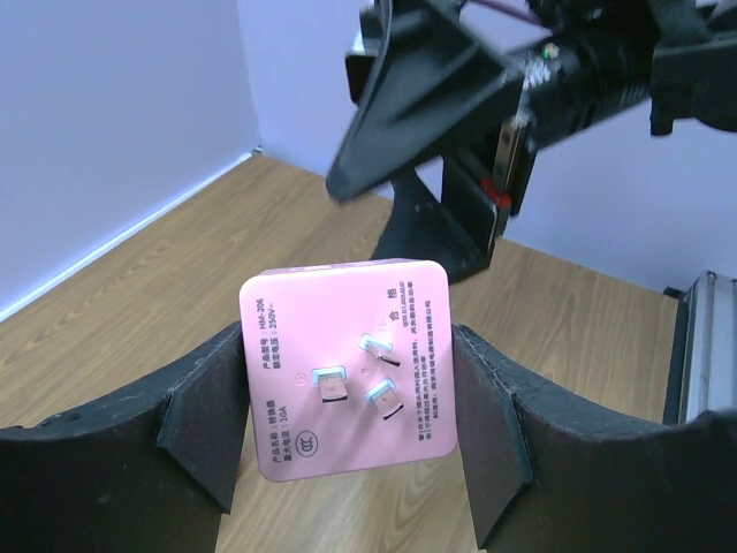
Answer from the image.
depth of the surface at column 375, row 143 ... 0.171 m
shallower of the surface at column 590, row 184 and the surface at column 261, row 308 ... the surface at column 261, row 308
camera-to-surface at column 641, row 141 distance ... 0.527 m
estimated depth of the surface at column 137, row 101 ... 0.604 m
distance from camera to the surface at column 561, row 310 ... 0.555 m
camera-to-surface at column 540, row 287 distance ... 0.582 m
